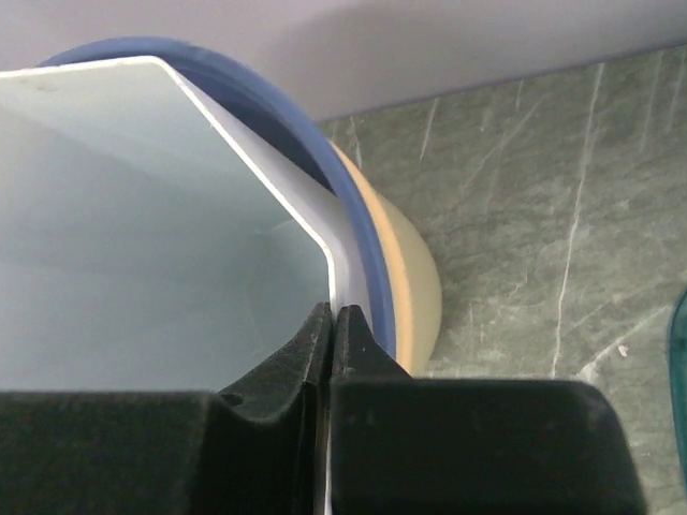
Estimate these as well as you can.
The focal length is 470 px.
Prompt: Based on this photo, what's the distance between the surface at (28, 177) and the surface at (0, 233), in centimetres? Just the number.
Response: 3.1

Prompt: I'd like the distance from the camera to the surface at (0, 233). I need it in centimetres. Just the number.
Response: 22.0

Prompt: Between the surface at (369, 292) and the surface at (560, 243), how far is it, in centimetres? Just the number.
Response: 30.8

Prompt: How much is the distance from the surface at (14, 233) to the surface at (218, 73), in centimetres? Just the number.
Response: 13.2

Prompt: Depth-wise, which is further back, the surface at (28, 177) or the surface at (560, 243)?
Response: surface at (560, 243)

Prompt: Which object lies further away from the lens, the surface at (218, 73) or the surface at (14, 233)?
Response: surface at (14, 233)

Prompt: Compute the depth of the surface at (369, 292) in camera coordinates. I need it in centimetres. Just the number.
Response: 15.3

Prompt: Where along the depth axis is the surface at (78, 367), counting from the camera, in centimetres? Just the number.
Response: 25.3

